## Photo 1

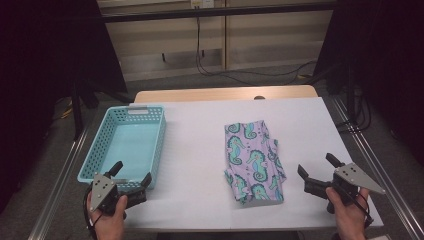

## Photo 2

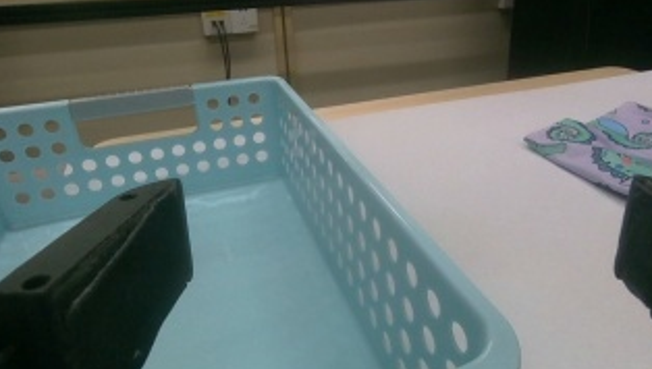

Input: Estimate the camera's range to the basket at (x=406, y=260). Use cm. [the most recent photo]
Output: 16.2 cm.
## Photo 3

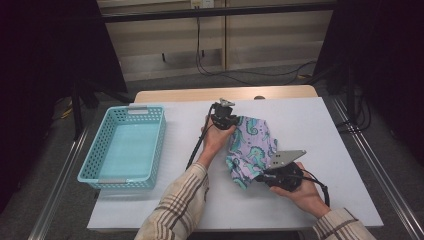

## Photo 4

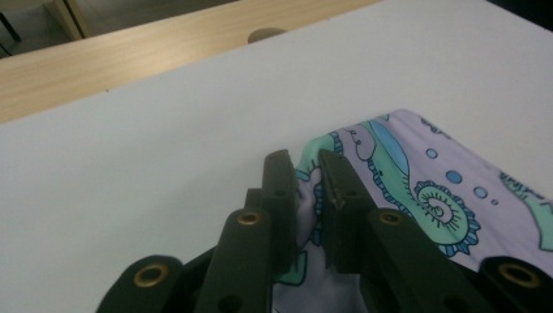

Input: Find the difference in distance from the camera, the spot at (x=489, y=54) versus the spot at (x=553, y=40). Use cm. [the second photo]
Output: 45.3 cm.
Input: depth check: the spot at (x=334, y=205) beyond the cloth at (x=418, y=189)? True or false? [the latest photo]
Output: False.
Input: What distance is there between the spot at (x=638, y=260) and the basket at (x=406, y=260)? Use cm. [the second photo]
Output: 8.7 cm.
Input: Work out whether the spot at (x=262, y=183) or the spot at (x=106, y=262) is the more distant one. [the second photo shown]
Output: The spot at (x=262, y=183).
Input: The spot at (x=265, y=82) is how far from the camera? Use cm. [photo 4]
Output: 19.6 cm.
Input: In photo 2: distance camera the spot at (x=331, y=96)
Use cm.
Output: 166.4 cm.
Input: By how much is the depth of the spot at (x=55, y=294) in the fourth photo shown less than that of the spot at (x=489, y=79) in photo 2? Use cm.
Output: 179.1 cm.
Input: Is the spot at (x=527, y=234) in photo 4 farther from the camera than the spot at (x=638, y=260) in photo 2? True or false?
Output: True.
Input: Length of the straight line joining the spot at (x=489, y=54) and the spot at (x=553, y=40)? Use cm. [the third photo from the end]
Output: 46.2 cm.
